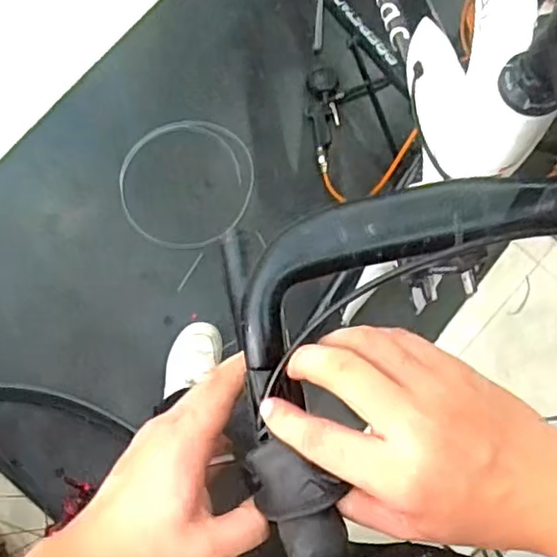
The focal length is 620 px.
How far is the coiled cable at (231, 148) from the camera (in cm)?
142.2
